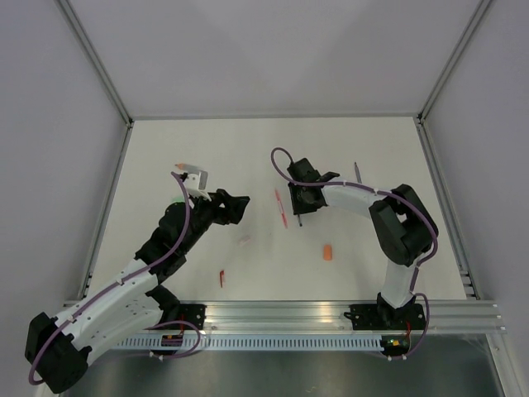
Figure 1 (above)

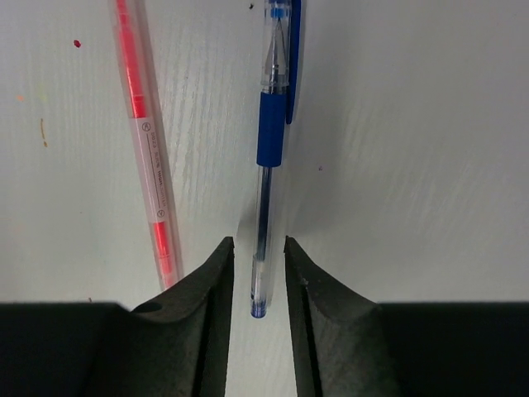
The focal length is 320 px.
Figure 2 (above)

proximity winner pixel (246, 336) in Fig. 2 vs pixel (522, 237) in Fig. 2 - Pixel (522, 237) in Fig. 2.
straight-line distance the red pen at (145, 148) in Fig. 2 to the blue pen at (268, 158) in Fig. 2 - 56 millimetres.
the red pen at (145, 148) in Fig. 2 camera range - 143 millimetres.
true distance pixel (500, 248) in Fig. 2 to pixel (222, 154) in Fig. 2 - 134 millimetres.
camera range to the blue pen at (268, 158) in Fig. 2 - 134 millimetres.
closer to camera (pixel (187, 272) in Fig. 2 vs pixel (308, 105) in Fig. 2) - Pixel (308, 105) in Fig. 2.
